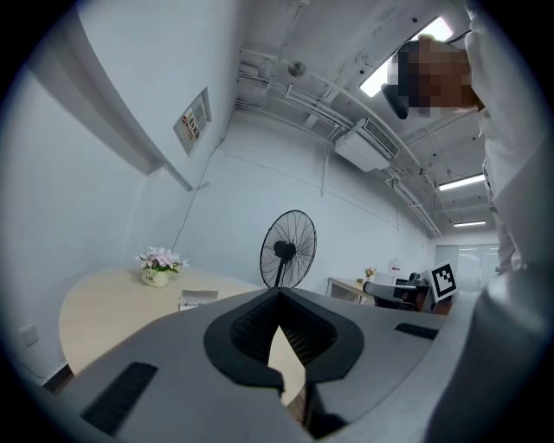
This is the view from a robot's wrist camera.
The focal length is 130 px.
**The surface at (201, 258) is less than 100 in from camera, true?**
Yes

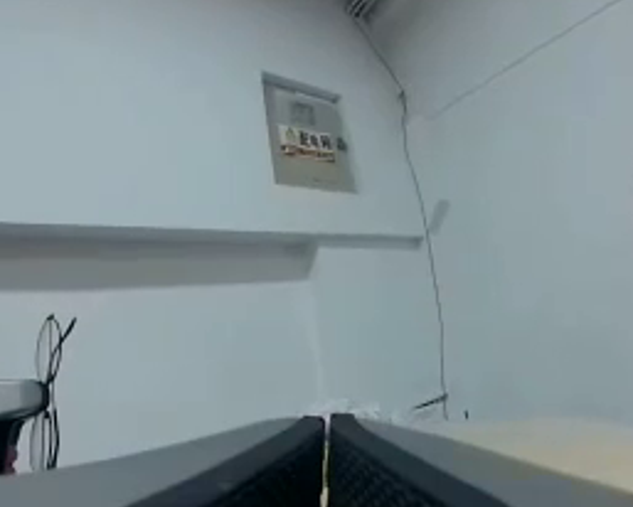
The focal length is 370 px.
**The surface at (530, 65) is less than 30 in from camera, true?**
No

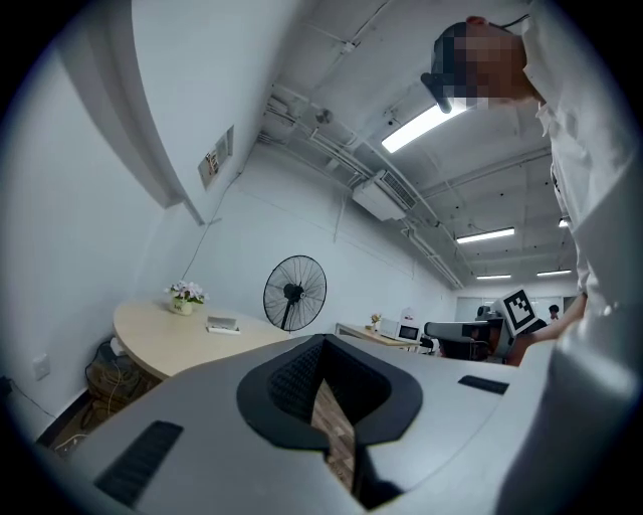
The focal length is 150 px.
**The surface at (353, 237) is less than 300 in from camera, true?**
Yes

